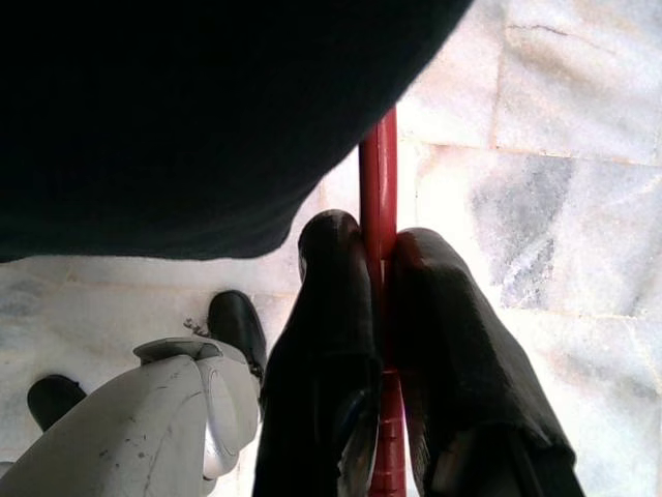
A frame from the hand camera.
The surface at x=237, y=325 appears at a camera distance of five hundred eighty-two millimetres.
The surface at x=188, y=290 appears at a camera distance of six hundred twenty-four millimetres.
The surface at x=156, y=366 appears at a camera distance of two hundred fifty-one millimetres.
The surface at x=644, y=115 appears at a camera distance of six hundred ninety-three millimetres.
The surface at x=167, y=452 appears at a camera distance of one hundred ninety-seven millimetres.
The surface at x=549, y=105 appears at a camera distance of six hundred seventy-nine millimetres.
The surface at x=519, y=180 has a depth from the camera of six hundred seventy-one millimetres.
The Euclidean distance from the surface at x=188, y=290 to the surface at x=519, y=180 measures five hundred forty-four millimetres.
